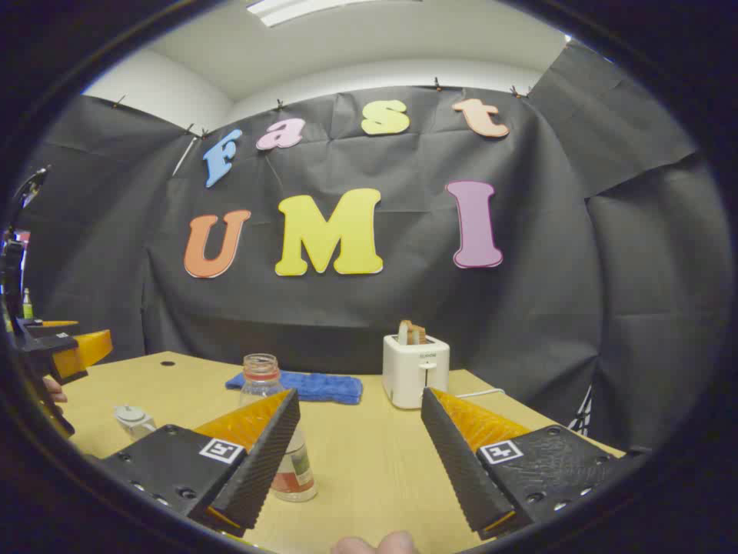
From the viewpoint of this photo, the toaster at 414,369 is 475 mm away.
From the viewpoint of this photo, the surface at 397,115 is 904 mm away.
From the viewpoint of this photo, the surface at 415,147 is 838 mm away.
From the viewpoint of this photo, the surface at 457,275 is 704 mm away.
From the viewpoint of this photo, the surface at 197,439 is 57 mm away.
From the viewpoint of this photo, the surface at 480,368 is 678 mm away.
